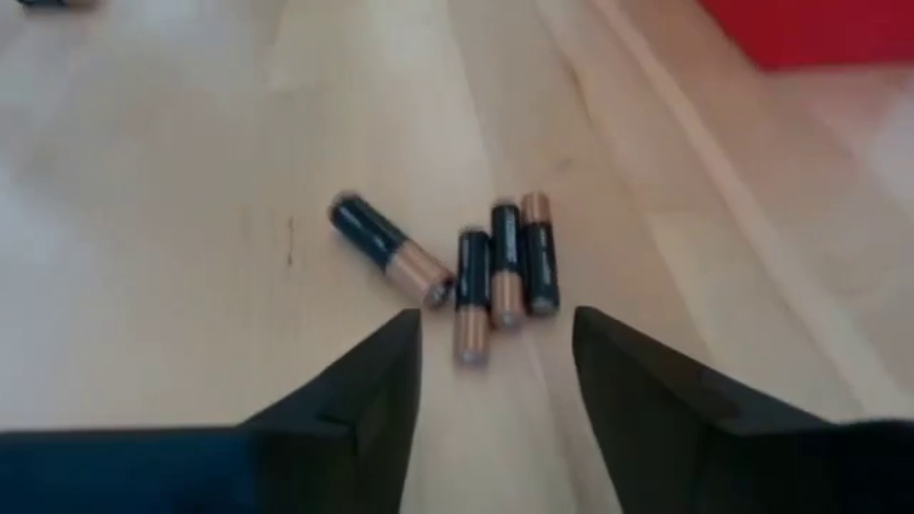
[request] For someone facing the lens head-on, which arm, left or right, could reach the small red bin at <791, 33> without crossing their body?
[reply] Left.
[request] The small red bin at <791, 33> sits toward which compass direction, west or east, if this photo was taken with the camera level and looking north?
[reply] East.
